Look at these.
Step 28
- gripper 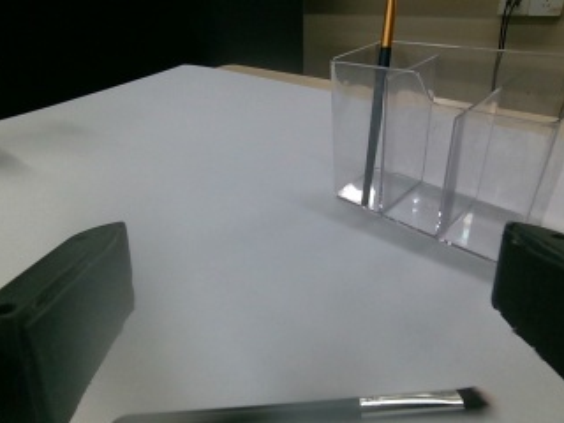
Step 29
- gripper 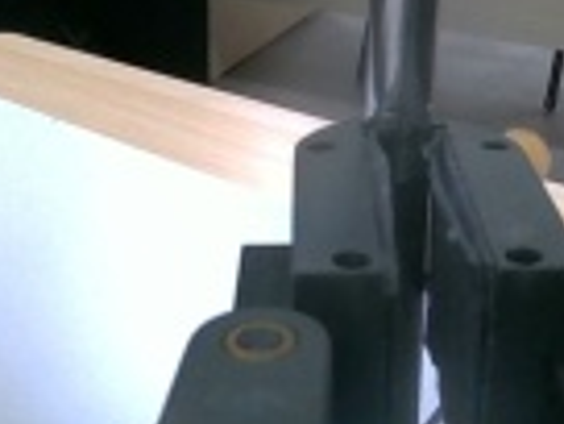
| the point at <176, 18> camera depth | 56 in |
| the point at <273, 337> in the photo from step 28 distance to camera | 7 in |
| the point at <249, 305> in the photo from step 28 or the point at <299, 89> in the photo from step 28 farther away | the point at <299, 89> in the photo from step 28 |
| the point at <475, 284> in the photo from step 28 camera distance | 8 in |
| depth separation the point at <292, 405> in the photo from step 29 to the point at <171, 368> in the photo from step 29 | 10 in |
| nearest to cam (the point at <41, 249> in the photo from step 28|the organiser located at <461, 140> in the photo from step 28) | the organiser located at <461, 140> in the photo from step 28 |
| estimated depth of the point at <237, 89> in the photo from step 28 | 21 in |
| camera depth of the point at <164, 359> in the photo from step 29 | 13 in |
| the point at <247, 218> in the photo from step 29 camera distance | 15 in |
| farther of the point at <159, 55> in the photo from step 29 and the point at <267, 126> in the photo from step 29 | the point at <159, 55> in the photo from step 29 |
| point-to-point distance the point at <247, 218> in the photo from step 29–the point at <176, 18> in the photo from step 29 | 42 in |
